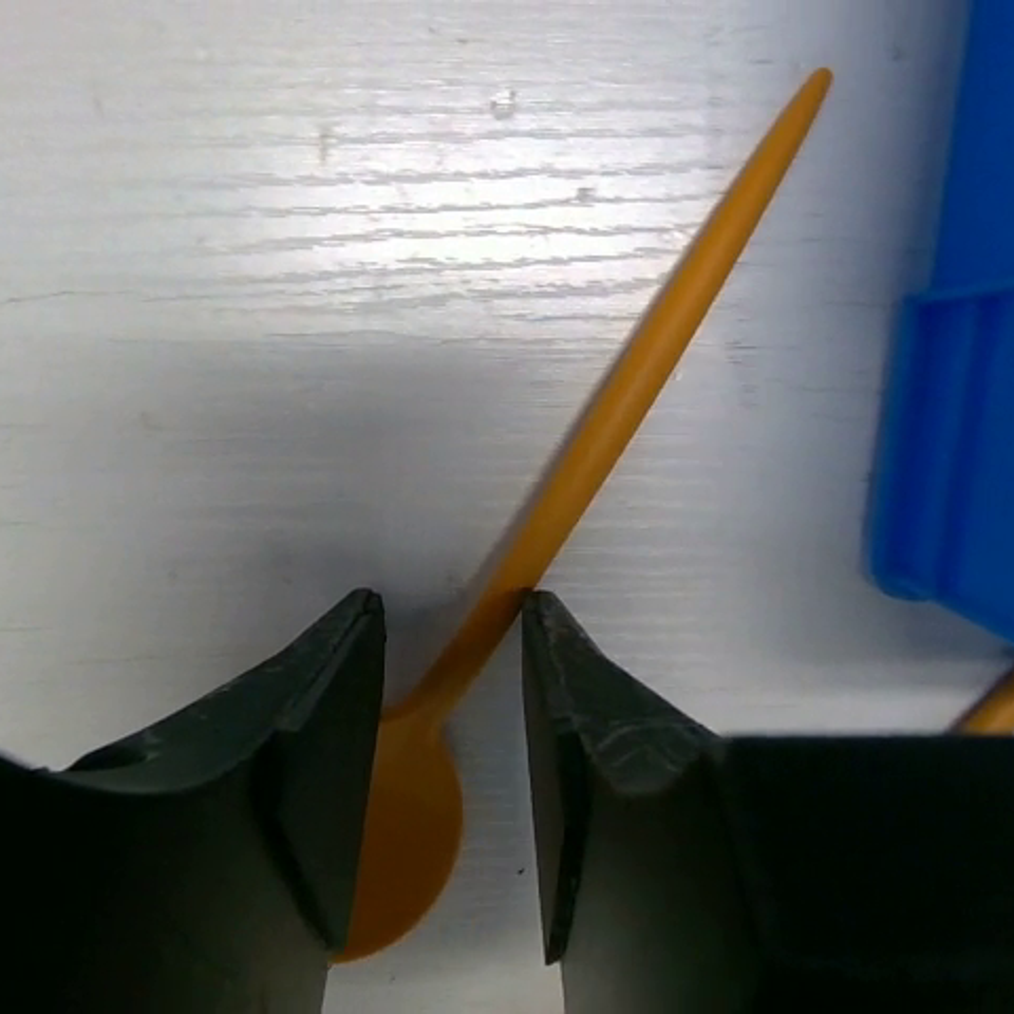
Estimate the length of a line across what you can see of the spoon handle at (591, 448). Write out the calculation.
Actual size ≈ 13.0 cm
Opposite edges: (425, 710), (829, 73)
Size in pixels = √((829 − 425)² + (710 − 73)²) = 754 px
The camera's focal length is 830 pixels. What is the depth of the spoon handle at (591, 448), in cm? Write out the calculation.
Distance = focal length × actual size / size in pixels = 830 × 13.0 / 754 = 14.3 cm
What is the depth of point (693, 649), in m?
0.158
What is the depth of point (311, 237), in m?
0.137
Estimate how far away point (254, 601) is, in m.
0.149
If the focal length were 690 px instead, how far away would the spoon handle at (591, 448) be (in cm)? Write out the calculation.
Distance = focal length × actual size / size in pixels = 690 × 13.0 / 754 = 11.9 cm
